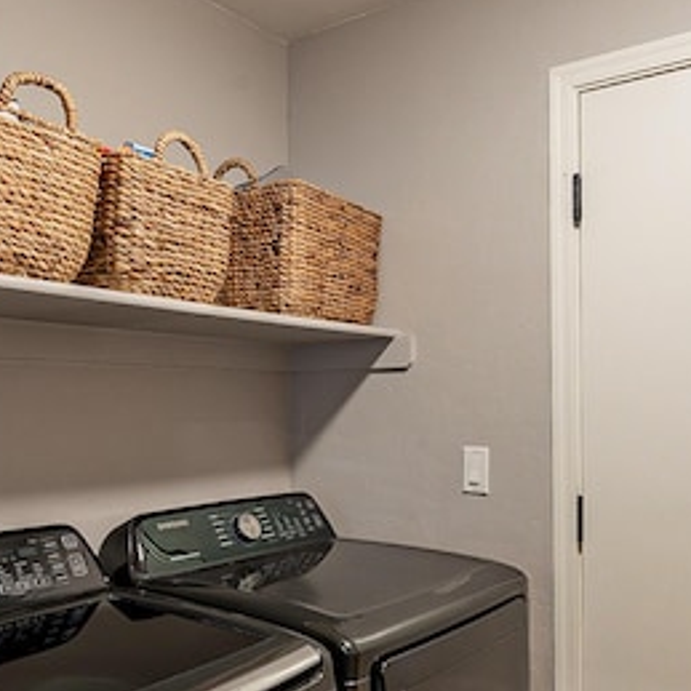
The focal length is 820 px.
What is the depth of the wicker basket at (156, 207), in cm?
154.4
